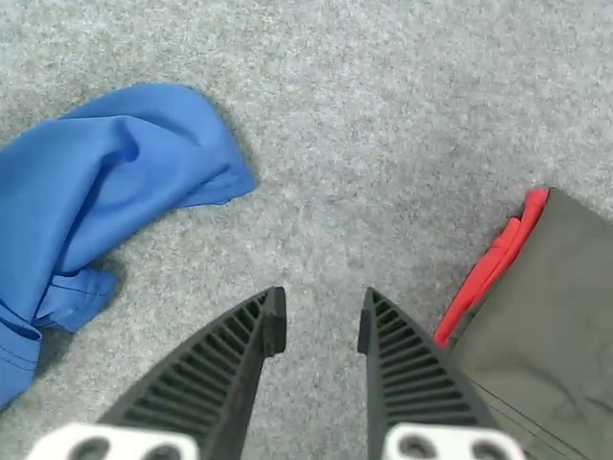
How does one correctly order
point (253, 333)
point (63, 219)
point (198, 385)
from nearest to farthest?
point (198, 385) < point (253, 333) < point (63, 219)

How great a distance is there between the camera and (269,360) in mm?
304

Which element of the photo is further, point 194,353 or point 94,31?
point 94,31

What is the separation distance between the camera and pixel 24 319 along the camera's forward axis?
0.865ft

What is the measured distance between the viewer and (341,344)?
0.313 metres

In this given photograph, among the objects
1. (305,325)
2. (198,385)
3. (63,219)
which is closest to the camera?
(198,385)

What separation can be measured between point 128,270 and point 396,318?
0.767 feet

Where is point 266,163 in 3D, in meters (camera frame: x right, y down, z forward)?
(-0.037, -0.050, 0.320)

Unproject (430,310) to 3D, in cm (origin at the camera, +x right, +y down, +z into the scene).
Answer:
(8.5, 6.0, 32.4)

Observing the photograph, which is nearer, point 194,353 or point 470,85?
point 194,353

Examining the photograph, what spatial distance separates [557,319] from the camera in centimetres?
29.6

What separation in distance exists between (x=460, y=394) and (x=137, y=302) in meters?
0.259

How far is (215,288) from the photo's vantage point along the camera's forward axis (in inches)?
12.01

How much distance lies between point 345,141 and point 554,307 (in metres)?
0.188

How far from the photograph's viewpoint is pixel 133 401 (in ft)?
0.273

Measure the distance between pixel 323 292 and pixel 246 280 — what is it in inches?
2.21

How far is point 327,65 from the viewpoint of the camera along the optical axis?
0.334m

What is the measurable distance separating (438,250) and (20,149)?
0.286 metres

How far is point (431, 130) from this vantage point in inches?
13.37

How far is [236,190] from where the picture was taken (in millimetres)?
300

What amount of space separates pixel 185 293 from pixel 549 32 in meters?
0.363

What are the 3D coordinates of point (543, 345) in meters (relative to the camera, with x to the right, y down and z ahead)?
(0.153, 0.078, 0.293)

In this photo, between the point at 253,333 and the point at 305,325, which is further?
the point at 305,325
